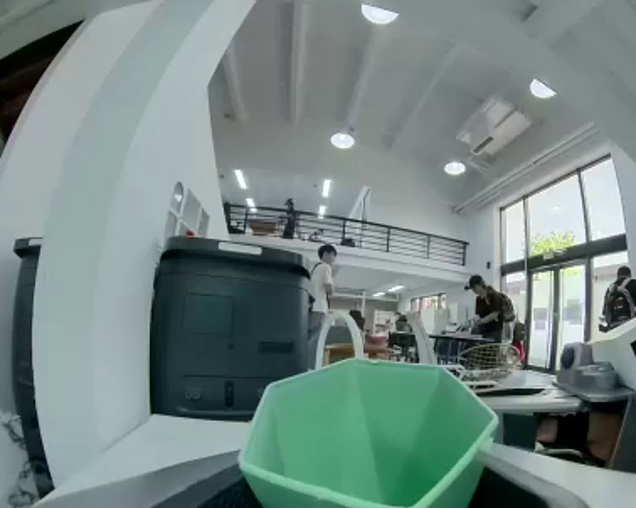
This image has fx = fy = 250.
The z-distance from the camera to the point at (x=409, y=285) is 7.11 metres.
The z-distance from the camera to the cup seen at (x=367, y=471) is 0.09 metres.
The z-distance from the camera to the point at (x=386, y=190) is 6.58 metres.
